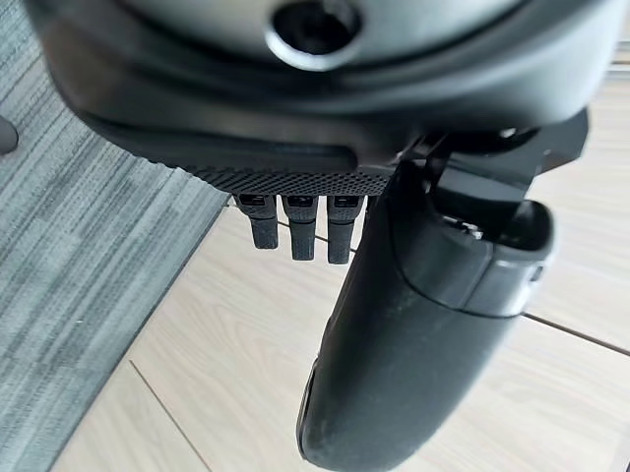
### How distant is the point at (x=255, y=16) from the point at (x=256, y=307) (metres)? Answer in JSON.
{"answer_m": 0.558}

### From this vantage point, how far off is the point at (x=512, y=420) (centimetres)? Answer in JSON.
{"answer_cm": 32.6}

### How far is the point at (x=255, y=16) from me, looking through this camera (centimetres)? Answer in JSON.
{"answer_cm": 4.0}

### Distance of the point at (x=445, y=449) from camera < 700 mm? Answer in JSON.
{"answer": true}

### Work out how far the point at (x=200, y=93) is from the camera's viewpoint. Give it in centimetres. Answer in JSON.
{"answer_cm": 4.9}

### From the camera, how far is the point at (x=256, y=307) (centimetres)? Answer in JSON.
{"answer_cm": 56.4}

